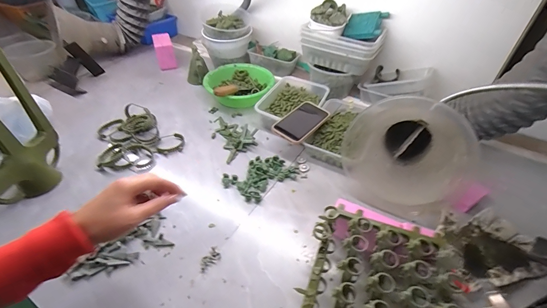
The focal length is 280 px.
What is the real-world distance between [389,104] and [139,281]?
51.4 cm

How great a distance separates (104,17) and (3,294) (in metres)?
1.173

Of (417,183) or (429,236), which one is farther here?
(417,183)

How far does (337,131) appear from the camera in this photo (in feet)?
2.289

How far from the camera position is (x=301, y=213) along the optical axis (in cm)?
55.8

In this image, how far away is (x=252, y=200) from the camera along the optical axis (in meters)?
0.577

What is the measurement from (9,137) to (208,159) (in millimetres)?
375

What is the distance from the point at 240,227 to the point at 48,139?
449 mm

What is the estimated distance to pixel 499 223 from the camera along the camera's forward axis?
536 millimetres

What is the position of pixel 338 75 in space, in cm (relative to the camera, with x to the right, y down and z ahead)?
(18.3, -22.2, 80.6)

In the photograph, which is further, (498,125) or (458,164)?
(498,125)

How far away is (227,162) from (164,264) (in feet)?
0.835

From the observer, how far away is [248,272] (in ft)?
1.530

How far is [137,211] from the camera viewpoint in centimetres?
37.1

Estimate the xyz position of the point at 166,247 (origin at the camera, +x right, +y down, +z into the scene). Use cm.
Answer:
(-18.8, 16.5, 49.9)

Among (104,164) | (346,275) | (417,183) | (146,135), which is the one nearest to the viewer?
(346,275)

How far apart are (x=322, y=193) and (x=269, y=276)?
20.3 cm

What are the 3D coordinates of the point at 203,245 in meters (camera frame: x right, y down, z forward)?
(-0.123, 0.161, 0.500)

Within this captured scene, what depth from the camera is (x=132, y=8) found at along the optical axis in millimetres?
909

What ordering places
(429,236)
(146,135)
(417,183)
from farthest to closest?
(146,135)
(417,183)
(429,236)

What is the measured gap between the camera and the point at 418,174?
0.579 meters

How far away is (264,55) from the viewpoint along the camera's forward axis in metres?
0.923

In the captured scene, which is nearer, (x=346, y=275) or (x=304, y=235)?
(x=346, y=275)
